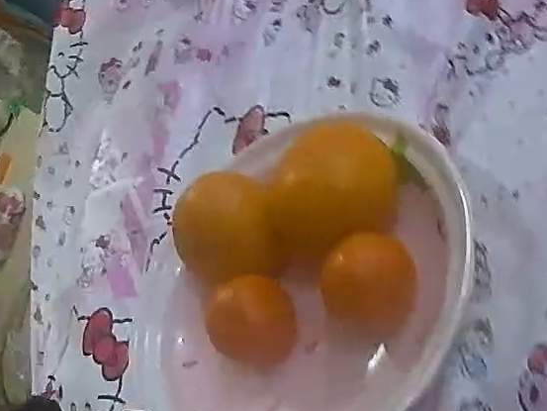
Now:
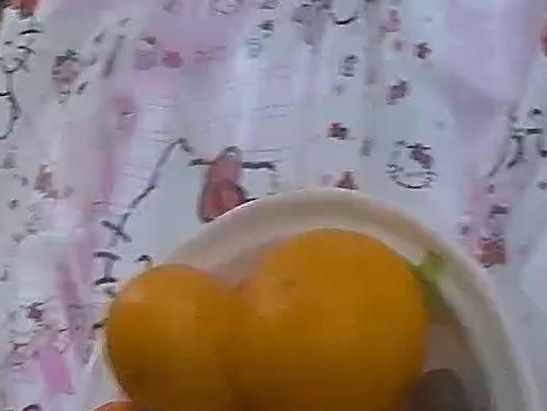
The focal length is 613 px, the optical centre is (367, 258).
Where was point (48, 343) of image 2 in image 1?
[114, 262]
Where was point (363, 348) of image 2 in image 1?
[356, 181]
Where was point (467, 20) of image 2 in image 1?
[418, 0]
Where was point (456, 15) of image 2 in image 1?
out of view
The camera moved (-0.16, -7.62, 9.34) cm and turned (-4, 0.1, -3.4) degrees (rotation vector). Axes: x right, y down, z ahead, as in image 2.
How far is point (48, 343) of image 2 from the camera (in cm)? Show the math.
Same point in image 1: (114, 262)
Lens distortion: too large to triangulate
Estimated depth: about 28.0 cm
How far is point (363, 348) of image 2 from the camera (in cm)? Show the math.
Same point in image 1: (356, 181)
Lens distortion: small
With the camera's turn undone = (356, 181) rotated by (4, -0.1, 3.4) degrees = (361, 137)
Parallax in y = 137 - 348 = -211 px
Pixels from centre = 137 - 258 = -121 px
Depth = (focal length * move down - pixels from centre * move ahead) / parallax = (613 * (-7.62) - (-121) * 9.34) / (-211) = (-4671.06 - (-1130.14)) / (-211) = -3540.92 / (-211) = 16.8 cm
